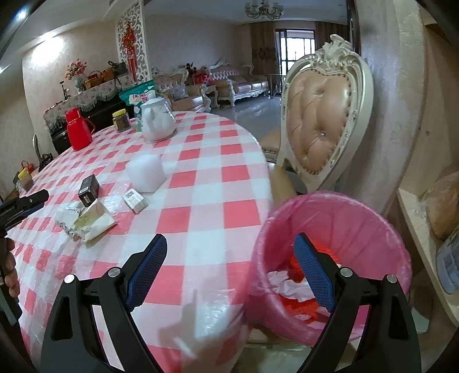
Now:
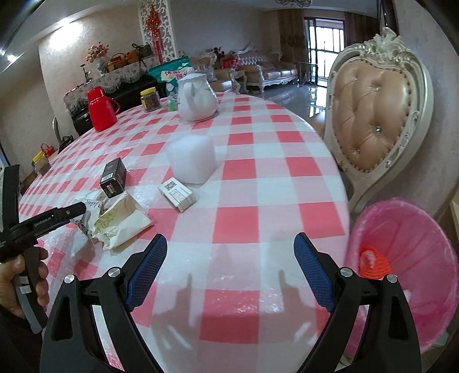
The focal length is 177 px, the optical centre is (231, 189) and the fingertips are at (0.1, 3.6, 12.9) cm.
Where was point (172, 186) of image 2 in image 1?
[131, 194]
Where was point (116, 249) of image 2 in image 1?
[90, 242]
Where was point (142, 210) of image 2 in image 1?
[109, 213]
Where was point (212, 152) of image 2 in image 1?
[161, 167]
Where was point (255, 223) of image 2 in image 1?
[187, 219]
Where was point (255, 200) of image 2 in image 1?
[190, 202]
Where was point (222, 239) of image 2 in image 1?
[162, 231]
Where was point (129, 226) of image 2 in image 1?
[99, 225]
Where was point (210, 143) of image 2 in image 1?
[159, 161]
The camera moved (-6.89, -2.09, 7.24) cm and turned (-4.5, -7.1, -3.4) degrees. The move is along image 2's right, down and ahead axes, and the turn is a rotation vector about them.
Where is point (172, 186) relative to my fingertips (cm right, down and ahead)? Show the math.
Match in image 1: (131, 194)
Lens distortion: too large to triangulate
Estimated depth ~ 26.8 cm
Right of the camera ~ -9.2 cm
Down from the camera ~ -0.5 cm
Offset = (right, down, depth) - fingertips = (-9.2, -0.5, 26.8) - (0.1, 3.6, 12.9) = (-9.3, -4.1, 13.9) cm
Between the fingers? no
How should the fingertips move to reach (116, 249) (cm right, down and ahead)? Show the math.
Match in image 1: (90, 242)
Lens distortion: too large to triangulate
Estimated depth ~ 20.7 cm
Right of the camera ~ -16.7 cm
Down from the camera ~ 8.7 cm
Offset = (right, down, depth) - fingertips = (-16.7, 8.7, 20.7) - (0.1, 3.6, 12.9) = (-16.8, 5.1, 7.8) cm
Between the fingers? no
